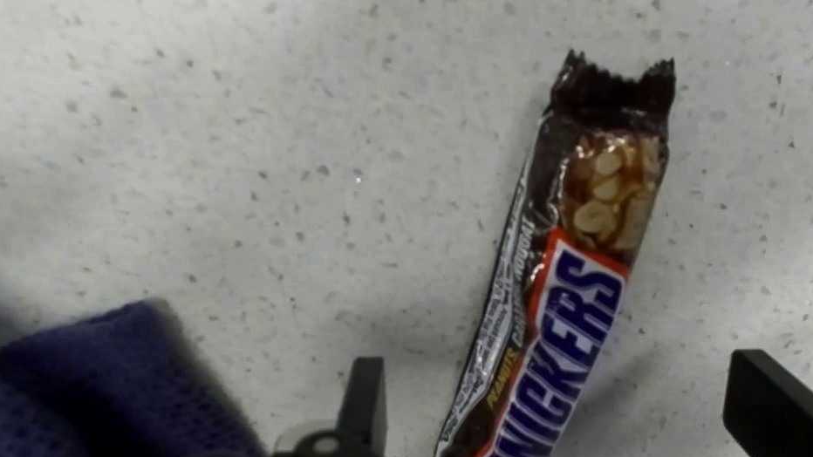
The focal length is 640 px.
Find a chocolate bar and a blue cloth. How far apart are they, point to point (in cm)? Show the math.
Chocolate bar: at (591, 175), depth ≈ 13.7 cm
Blue cloth: at (33, 434), depth ≈ 15.1 cm
Offset in the image plane ≈ 14.1 cm
Depth offset = 15.1 − 13.7 = 1.4 cm
Straight-line distance = √(offset in the image plane² + depth offset²) = √(14.1² + 1.4²) = 14.2 cm
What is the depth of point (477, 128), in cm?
16.0
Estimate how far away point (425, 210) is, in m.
0.170
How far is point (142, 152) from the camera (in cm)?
16.1
